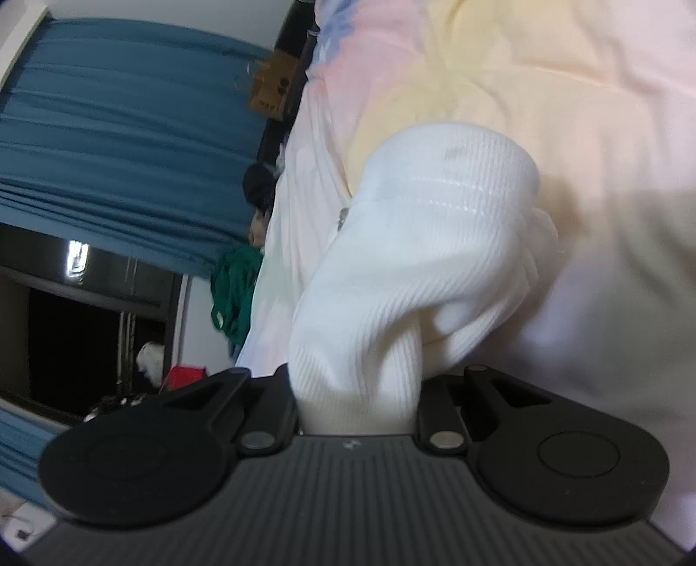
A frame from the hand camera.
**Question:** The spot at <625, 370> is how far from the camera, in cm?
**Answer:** About 8.5 centimeters.

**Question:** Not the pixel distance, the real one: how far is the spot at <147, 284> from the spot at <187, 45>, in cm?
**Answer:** About 141.3 centimeters.

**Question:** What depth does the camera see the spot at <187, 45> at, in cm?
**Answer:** Maybe 135.4 centimeters.

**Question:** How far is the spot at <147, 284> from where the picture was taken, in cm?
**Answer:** Maybe 155.1 centimeters.

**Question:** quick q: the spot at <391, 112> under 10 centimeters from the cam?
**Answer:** No.

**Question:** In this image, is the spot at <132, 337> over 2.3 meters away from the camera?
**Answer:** No.

